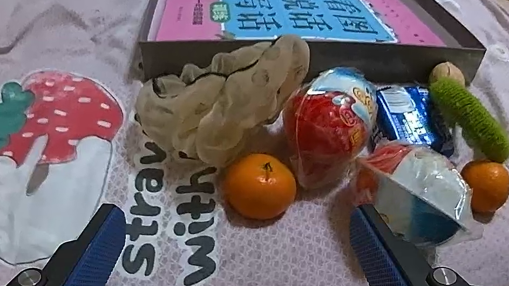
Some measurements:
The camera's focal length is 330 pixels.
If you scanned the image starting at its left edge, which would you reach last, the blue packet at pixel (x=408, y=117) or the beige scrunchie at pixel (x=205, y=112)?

The blue packet

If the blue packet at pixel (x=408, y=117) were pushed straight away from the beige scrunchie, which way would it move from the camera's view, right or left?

Right

